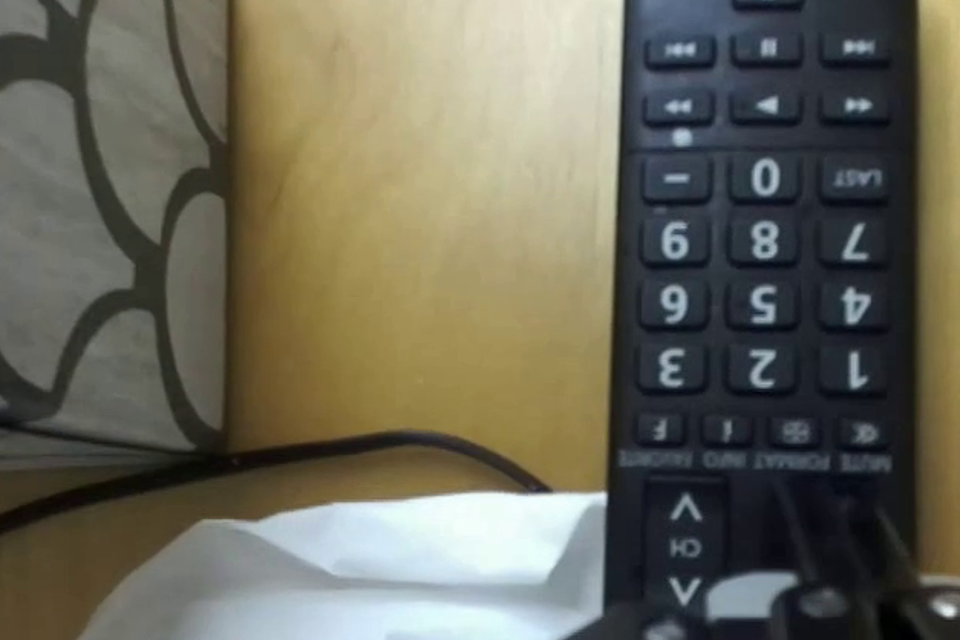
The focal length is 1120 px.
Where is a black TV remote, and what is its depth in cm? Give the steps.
Location: (761, 389)
Endpoints: (619, 245), (915, 247)
Size in the image = sqrt((915 - 619)**2 + (247 - 245)**2) = 296 px
Real size ~ 4.9 cm
Distance from the camera = focal length * real size / size in the image = 1120 * 4.9 / 296 = 18.5 cm
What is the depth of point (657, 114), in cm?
19.0
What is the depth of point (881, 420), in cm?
18.1
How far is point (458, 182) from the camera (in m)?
0.219
